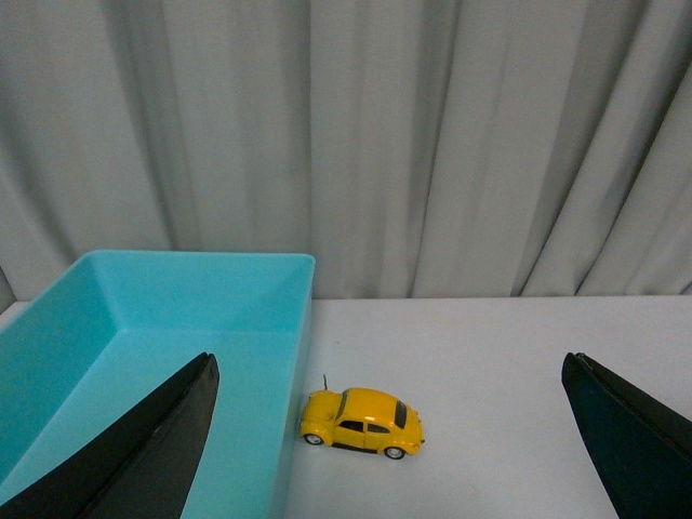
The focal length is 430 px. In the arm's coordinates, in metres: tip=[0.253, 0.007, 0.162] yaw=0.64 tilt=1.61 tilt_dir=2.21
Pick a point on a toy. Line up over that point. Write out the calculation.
Toy: pixel (362, 423)
Where the gripper would land: below the picture
Error right in the picture: about 0.011 m
Error up in the picture: about 0.172 m
Picture right, in the arm's axes = (cos(yaw), sin(yaw)) = (cos(0.64), sin(0.64)) = (0.802, 0.597)
Picture up, in the arm's axes = (-sin(yaw), cos(yaw)) = (-0.597, 0.802)
Move = error right * picture right + error up * picture up = 0.011 * (0.802, 0.597) + 0.172 * (-0.597, 0.802) = (-0.094, 0.145) m
New position = tip + move = (0.253, 0.007) + (-0.094, 0.145) = (0.159, 0.152) m
Length of the move = sqrt((-0.094)^2 + 0.145^2) = 0.173 m
Lined up already (within 0.02 m)? 0.173 >= 0.02, so no
